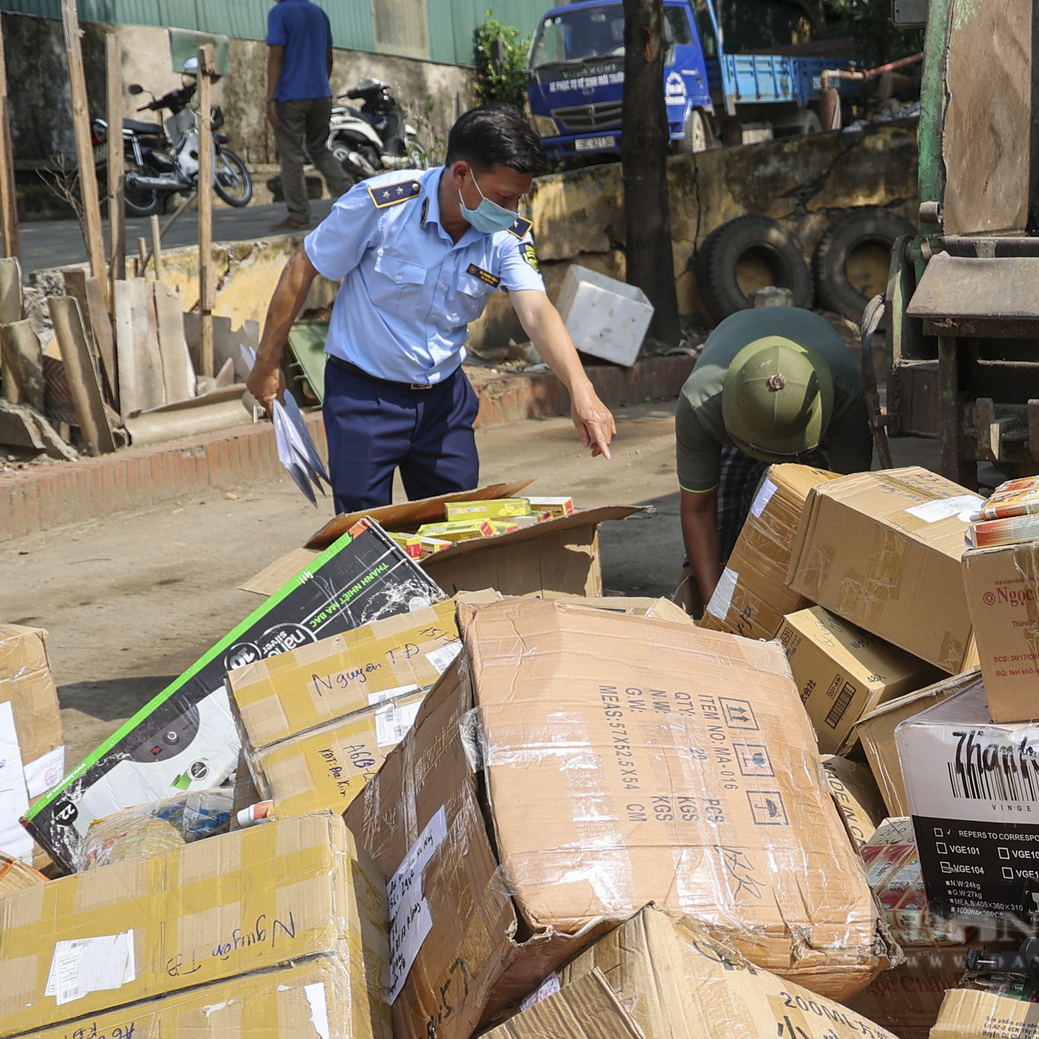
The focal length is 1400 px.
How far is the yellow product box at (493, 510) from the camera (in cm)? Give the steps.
Edges: (446, 512), (530, 506)
Real size ≈ 21.0 cm
Size in pixels = √((530 - 446)² + (512 - 506)²) = 84 px
Depth = focal length · real size / size in pixels = 1400 · 21.0 / 84 = 350.0 cm
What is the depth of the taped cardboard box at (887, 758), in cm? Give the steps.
Edges: (974, 668), (895, 816)
Real size ≈ 31.0 cm
Size in pixels = √((974 - 895)² + (816 - 668)²) = 168 px
Depth = focal length · real size / size in pixels = 1400 · 31.0 / 168 = 258.3 cm
